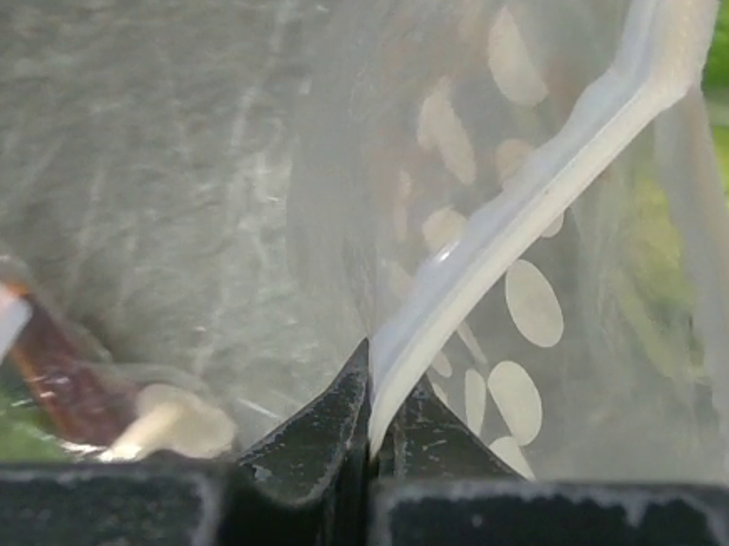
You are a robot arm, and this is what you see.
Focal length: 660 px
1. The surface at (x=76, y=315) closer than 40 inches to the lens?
Yes.
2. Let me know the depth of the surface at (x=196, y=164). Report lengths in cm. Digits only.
44.7
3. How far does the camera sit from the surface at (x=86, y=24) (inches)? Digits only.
18.8
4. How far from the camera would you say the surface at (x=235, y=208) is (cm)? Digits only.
43.8
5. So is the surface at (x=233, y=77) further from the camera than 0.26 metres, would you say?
Yes.
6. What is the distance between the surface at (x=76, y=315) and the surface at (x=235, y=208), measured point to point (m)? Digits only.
0.130
